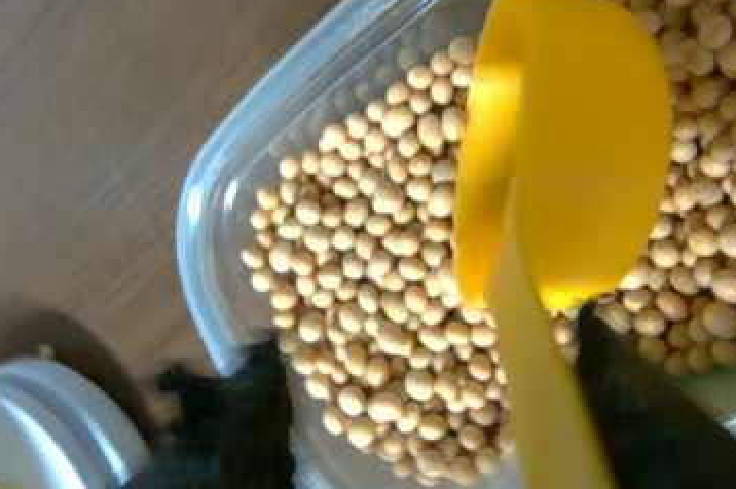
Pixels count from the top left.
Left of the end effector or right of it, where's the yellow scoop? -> right
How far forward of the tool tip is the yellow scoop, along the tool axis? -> 3.0 cm
